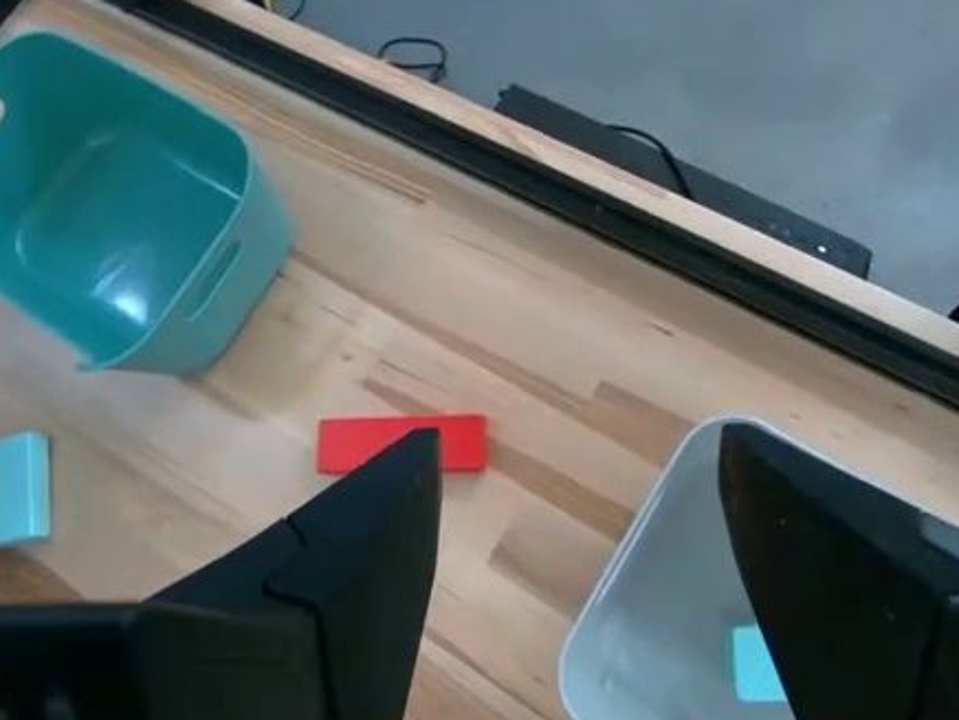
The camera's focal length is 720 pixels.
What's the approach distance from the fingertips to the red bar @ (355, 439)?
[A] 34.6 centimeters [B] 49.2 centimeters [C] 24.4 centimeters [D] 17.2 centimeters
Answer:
[C]
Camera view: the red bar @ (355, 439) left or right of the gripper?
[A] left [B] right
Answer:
[A]
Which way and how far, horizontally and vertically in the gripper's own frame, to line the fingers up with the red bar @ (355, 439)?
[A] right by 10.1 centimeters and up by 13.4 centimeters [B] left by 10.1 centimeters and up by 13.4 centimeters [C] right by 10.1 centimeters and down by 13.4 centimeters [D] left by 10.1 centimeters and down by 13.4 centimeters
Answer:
[D]
